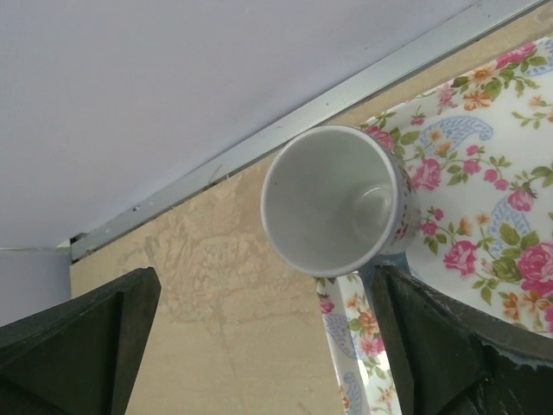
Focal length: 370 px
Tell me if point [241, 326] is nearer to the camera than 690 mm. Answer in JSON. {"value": true}
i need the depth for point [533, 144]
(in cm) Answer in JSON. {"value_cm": 19.6}
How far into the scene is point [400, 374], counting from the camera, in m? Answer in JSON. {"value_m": 0.118}
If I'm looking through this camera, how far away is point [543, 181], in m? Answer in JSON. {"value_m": 0.192}
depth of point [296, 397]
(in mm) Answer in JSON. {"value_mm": 262}
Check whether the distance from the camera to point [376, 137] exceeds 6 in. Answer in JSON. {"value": true}
